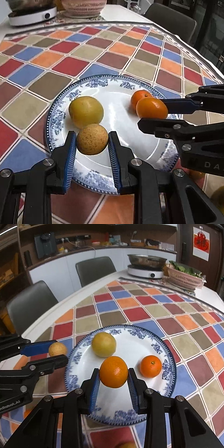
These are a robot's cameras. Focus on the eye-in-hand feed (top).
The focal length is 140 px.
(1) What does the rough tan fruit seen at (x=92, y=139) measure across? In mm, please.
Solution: It's about 24 millimeters across.
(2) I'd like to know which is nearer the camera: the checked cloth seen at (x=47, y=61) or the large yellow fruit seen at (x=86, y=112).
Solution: That's the large yellow fruit.
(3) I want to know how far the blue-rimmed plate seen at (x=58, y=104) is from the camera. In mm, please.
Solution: I'd estimate 232 millimeters.
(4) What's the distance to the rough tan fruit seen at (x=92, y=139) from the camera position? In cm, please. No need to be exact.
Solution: It's 10 centimeters away.
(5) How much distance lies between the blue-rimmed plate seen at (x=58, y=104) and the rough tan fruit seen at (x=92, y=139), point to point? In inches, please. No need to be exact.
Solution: Just about 6 inches.
